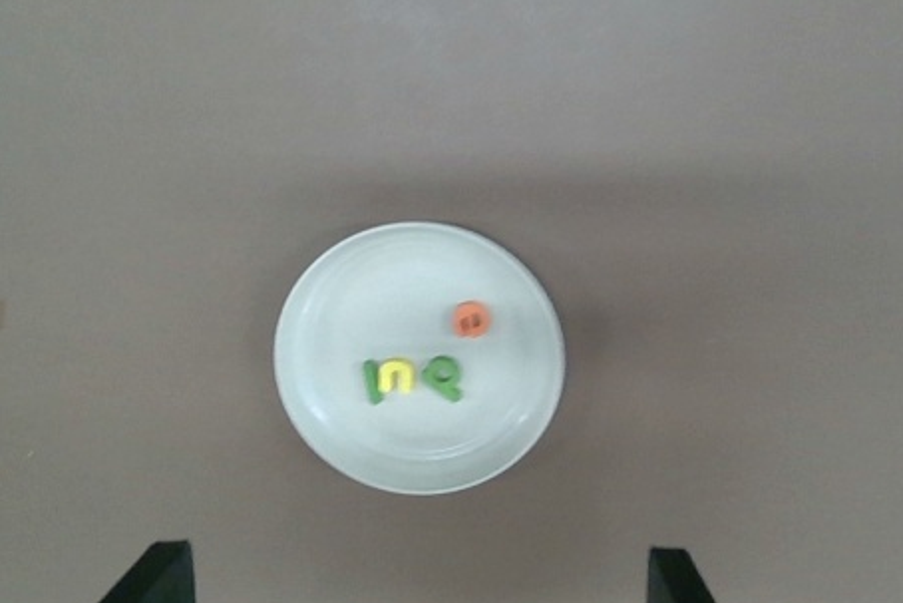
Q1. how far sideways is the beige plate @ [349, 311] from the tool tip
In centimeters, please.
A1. Left by 7.7 cm.

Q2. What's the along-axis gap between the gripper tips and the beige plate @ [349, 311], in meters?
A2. 0.384 m.

